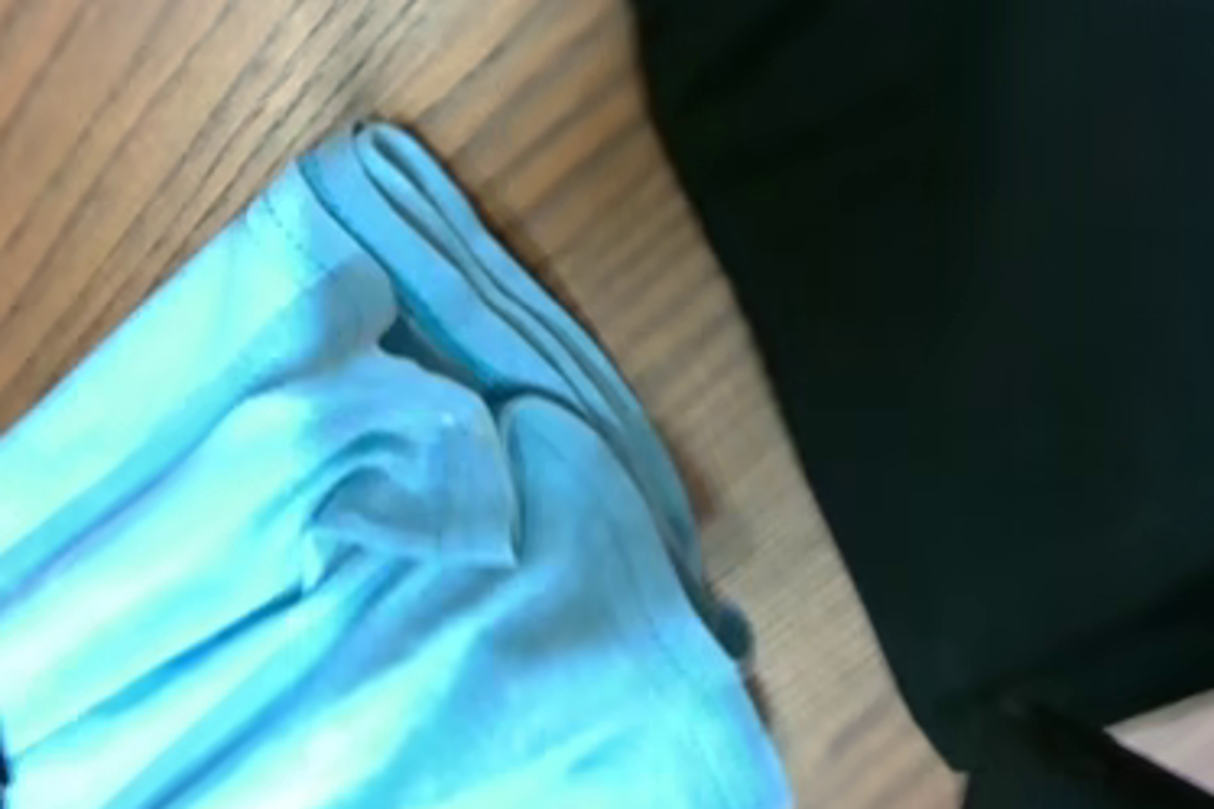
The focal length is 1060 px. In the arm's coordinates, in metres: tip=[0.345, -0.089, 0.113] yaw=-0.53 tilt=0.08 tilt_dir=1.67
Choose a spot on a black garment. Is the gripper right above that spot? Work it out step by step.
Black garment: pixel (1089, 34)
Spot straight below the gripper: (516, 331)
Gap right in the picture ≈ 0.097 m
Gap up in the picture ≈ 0.056 m
Picture right, in the arm's axes = (cos(yaw), sin(yaw)) = (cos(-0.53), sin(-0.53)) = (0.863, -0.506)
Picture up, in the arm's axes = (-sin(yaw), cos(yaw)) = (0.506, 0.863)
Move = gap right × picture right + gap up × picture up = 0.097 × (0.863, -0.506) + 0.056 × (0.506, 0.863) = (0.112, -0.001) m
New position = tip + move = (0.345, -0.089) + (0.112, -0.001) = (0.457, -0.090) m
Length of the move = √(0.112² + (-0.001)²) = 0.112 m
Lined up (within 0.02 m)? 0.112 ≥ 0.02, so no
